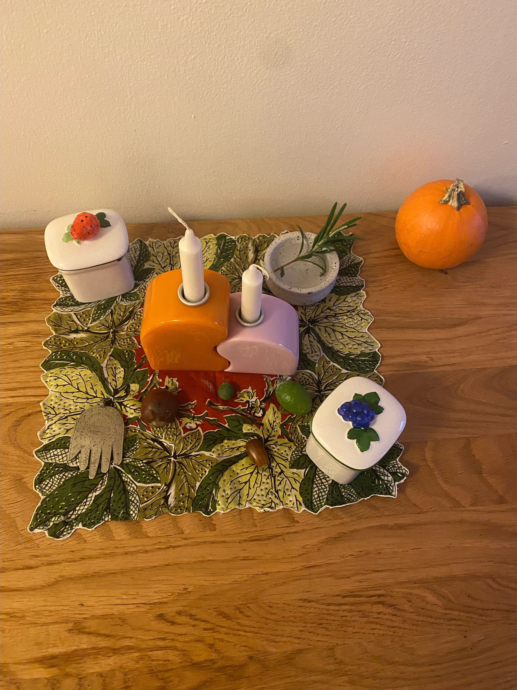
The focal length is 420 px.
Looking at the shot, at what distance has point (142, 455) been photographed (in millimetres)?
601

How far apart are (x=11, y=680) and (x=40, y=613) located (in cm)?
7

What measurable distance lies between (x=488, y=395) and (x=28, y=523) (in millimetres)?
697

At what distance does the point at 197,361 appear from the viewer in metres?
0.64

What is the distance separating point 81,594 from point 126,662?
10 cm

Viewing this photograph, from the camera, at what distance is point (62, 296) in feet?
2.41

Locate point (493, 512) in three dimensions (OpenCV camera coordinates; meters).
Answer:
(0.33, 0.23, 0.58)

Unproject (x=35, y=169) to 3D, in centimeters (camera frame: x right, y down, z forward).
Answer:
(-38, -30, 72)

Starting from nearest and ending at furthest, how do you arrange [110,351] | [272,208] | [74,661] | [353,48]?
[74,661] < [353,48] < [110,351] < [272,208]

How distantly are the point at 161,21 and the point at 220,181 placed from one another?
26cm

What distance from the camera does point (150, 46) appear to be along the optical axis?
56 cm

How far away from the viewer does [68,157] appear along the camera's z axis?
2.29 ft

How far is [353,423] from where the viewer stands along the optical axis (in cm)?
52

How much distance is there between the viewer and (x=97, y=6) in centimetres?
52

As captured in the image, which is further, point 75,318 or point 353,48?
point 75,318

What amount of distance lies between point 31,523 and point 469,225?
0.78 meters

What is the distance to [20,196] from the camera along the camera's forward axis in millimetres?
765

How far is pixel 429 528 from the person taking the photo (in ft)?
1.86

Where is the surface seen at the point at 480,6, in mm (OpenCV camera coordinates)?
(295, -448, 553)

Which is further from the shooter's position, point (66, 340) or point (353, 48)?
point (66, 340)

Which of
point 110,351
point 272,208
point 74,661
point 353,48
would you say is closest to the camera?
point 74,661

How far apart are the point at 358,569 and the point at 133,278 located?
0.58 m

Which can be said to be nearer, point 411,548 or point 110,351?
point 411,548
